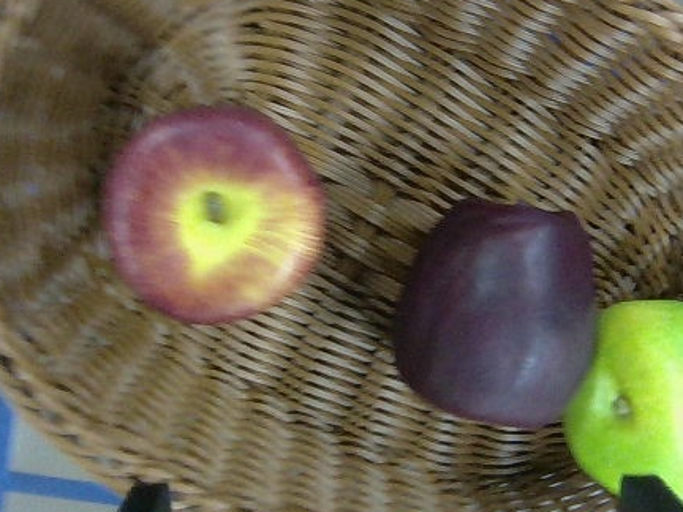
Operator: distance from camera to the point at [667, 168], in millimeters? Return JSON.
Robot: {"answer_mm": 308}
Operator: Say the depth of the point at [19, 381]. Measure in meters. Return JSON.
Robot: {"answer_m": 0.251}
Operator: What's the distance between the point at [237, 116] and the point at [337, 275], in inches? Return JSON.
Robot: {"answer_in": 3.9}
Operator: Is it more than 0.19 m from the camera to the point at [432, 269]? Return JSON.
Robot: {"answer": true}
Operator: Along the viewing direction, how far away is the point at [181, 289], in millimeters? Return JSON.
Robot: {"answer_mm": 242}
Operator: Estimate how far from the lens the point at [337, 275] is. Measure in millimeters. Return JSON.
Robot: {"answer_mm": 315}
